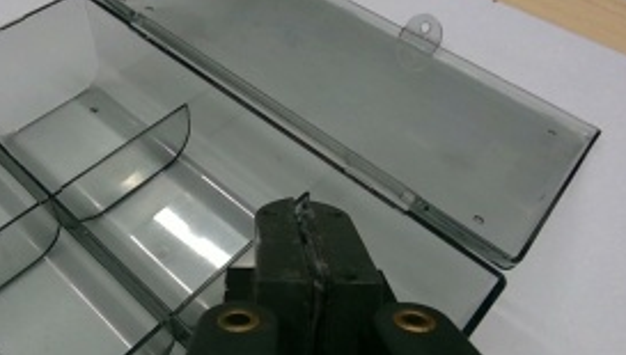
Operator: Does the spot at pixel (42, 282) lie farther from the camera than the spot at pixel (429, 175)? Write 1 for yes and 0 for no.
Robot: 0
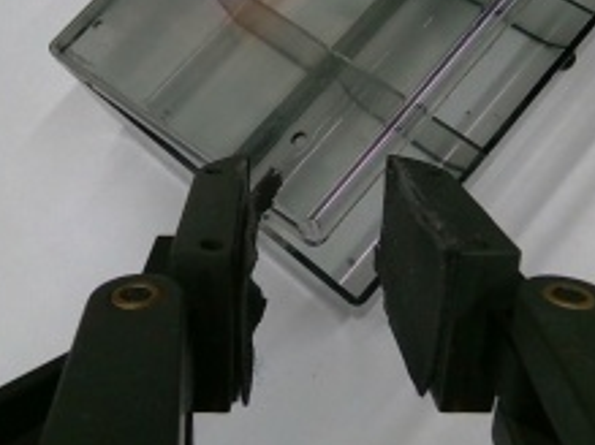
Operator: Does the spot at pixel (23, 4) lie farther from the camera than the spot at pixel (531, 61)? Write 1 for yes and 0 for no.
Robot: 1
